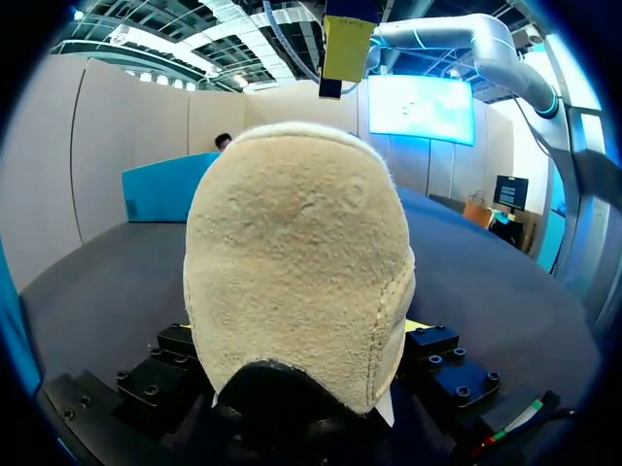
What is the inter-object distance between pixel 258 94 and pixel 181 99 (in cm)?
105.5

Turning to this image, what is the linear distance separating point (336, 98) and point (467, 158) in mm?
2104

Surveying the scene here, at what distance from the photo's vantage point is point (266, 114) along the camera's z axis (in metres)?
2.28

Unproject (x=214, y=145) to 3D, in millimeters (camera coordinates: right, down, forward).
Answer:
(-1224, -1194, 2253)

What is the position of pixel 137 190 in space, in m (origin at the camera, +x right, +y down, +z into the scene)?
(-0.420, -0.115, 0.362)

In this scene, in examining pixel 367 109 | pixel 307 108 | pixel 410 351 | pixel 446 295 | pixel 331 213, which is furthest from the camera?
pixel 307 108

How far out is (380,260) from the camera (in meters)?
0.05

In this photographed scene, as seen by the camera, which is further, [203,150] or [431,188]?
[203,150]

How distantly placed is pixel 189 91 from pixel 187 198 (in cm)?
242.9

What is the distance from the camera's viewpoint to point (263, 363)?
0.04 m

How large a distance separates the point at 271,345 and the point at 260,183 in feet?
0.13

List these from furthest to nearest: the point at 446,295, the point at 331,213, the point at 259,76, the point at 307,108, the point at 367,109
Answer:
the point at 259,76
the point at 307,108
the point at 367,109
the point at 446,295
the point at 331,213

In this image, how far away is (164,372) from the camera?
0.152 ft

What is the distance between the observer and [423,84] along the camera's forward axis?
50.89 inches

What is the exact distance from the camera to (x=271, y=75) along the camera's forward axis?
357.4cm

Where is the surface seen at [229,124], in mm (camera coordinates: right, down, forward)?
(-1054, -1499, 2282)

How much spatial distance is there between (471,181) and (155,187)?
7.573 ft

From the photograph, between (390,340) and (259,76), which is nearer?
(390,340)

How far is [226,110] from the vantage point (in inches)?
85.33

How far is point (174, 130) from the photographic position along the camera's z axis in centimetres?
169.4

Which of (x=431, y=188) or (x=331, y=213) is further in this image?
(x=431, y=188)

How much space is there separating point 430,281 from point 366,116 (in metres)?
2.25

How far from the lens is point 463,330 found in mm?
123
